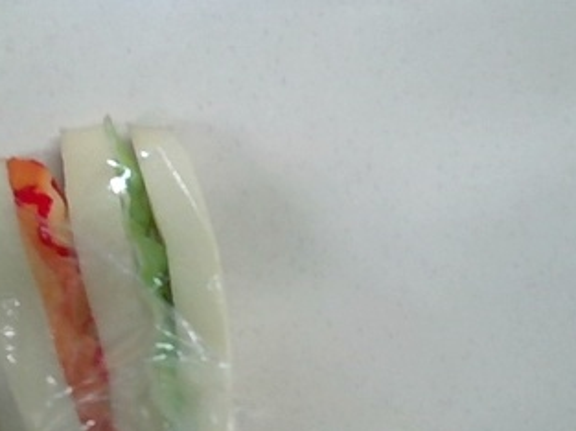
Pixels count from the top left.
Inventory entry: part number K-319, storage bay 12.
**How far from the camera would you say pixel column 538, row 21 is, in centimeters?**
19.7 centimetres

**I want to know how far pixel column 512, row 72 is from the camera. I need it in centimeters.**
19.8 centimetres

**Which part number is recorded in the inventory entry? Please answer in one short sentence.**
The recorded part number is K-319.

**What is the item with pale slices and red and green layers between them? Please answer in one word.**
Sandwich

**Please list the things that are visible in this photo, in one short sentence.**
A layered food item in clear plastic wrap is visible on a pale speckled surface.

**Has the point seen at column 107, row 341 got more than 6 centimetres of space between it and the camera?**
yep

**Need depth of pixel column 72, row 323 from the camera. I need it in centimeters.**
15.2 centimetres

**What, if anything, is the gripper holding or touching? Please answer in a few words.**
Nothing that can be seen.

